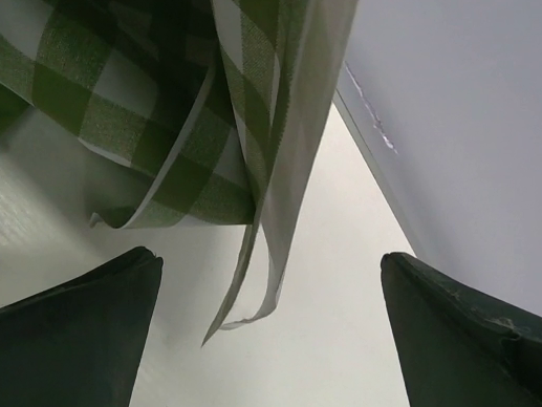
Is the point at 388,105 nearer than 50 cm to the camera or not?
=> yes
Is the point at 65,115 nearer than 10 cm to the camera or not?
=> no
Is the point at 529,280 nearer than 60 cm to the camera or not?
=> yes
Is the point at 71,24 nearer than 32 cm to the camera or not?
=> yes
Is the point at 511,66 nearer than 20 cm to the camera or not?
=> no
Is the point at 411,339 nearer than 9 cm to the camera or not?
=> no
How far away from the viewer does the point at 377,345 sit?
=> approx. 39.4 cm
